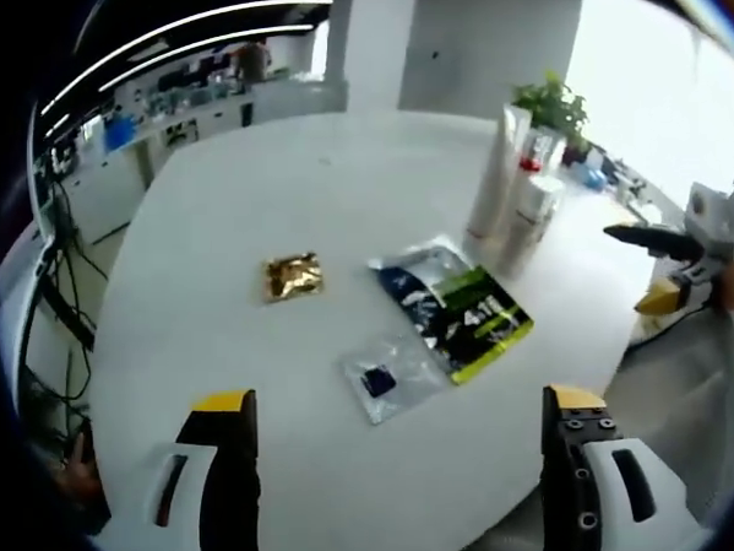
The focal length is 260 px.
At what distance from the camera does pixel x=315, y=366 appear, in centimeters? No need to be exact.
Approx. 20 centimeters

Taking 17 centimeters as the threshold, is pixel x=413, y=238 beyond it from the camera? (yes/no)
Yes

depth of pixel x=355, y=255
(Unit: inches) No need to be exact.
Approx. 12 inches

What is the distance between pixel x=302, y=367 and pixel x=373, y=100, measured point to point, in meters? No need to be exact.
Approx. 2.90 meters

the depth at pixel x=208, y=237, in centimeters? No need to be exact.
Approx. 32 centimeters

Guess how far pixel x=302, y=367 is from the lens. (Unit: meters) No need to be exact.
Approx. 0.20 meters

